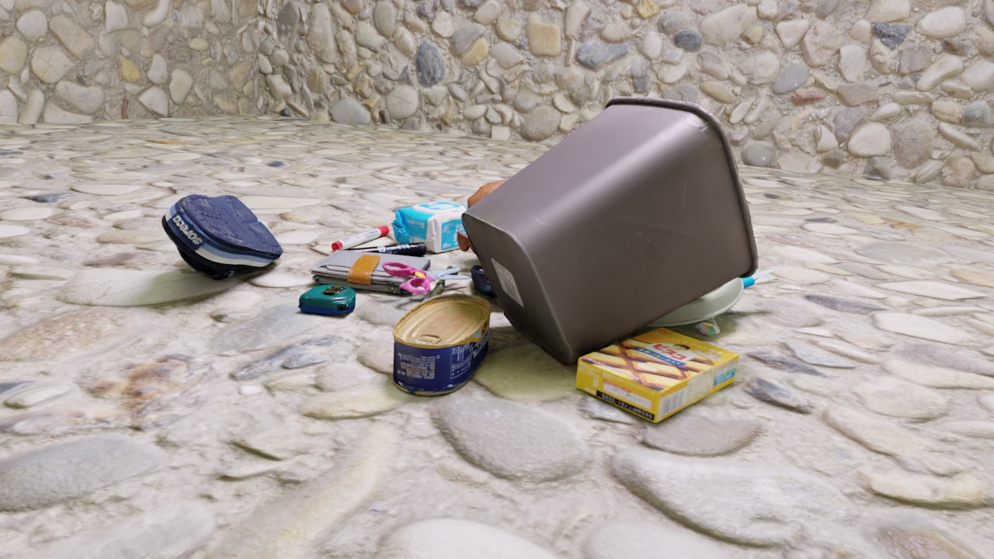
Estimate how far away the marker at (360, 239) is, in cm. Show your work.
Edge pixels: (331, 248), (389, 228)
Actual span across the line of sight ≈ 9.5 cm
Apparent span = sqrt((389 - 331)^2 + (248 - 228)^2) = 61 px
Focal length ≈ 710 px
Depth = focal length * actual span / apparent span = 710 * 9.5 / 61 = 110.6 cm
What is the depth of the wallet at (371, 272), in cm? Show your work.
Edge pixels: (321, 260), (426, 270)
Actual span across the line of sight ≈ 13.4 cm
Apparent span = sqrt((426 - 321)^2 + (270 - 260)^2) = 105 px
Depth = focal length * actual span / apparent span = 710 * 13.4 / 105 = 90.6 cm
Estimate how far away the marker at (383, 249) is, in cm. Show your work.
Edge pixels: (344, 249), (426, 249)
Actual span across the line of sight ≈ 11.7 cm
Apparent span = 426 - 344 = 82 px
Depth = focal length * actual span / apparent span = 710 * 11.7 / 82 = 101.3 cm
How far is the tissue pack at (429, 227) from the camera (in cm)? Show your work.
Edge pixels: (391, 227), (463, 227)
Actual span across the line of sight ≈ 11.3 cm
Apparent span = 463 - 391 = 72 px
Depth = focal length * actual span / apparent span = 710 * 11.3 / 72 = 111.4 cm
